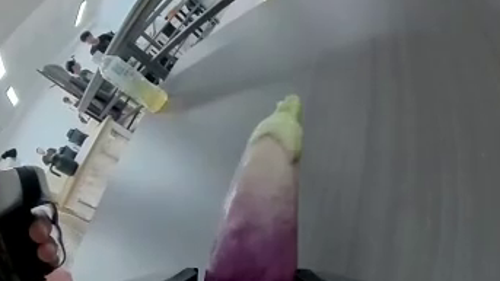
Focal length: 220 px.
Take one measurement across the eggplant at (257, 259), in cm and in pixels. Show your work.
Real size: about 3.7 cm
Opposite edges: (210, 258), (296, 261)
Size in the image = sqrt((296 - 210)^2 + (261 - 258)^2) = 86 px
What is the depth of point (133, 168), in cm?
48.5
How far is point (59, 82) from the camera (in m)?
2.110
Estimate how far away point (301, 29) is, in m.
0.303
